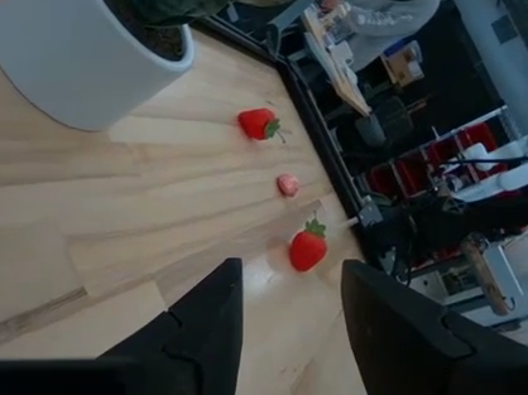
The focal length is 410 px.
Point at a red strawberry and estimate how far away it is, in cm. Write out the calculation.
Location: (310, 249)
Endpoints: (296, 235), (322, 258)
Size in pixels = sqrt((322 - 296)^2 + (258 - 235)^2) = 35 px
Real size: about 3.9 cm
Depth = focal length * real size / size in pixels = 410 * 3.9 / 35 = 45.7 cm
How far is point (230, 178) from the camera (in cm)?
40.8
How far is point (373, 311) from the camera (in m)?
0.084
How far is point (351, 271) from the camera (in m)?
0.099
